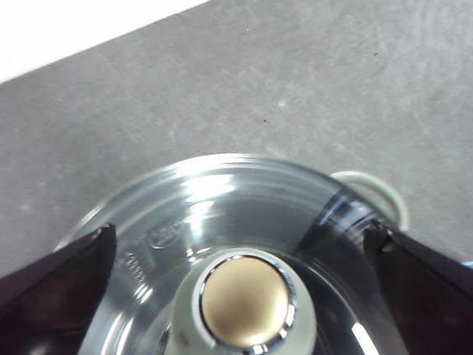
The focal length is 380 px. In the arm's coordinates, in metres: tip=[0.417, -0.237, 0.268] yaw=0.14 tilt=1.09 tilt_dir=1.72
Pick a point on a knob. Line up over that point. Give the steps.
Knob: at (244, 302)
Where the gripper would land: (247, 312)
Offset right in the picture ≈ -0.001 m
Offset up in the picture ≈ 0.004 m
Picture right, in the arm's axes = (cos(yaw), sin(yaw)) = (cos(0.14), sin(0.14)) = (0.990, 0.140)
Picture up, in the arm's axes = (-sin(yaw), cos(yaw)) = (-0.140, 0.990)
Move = offset right * picture right + offset up * picture up = -0.001 * (0.990, 0.140) + 0.004 * (-0.140, 0.990) = (-0.002, 0.004) m
Goal = tip + move = (0.417, -0.237) + (-0.002, 0.004) = (0.415, -0.233) m
Length of the move = sqrt((-0.002)^2 + 0.004^2) = 0.004 m
Lined up to begin with (within 0.02 m)? 0.004 < 0.02, so yes
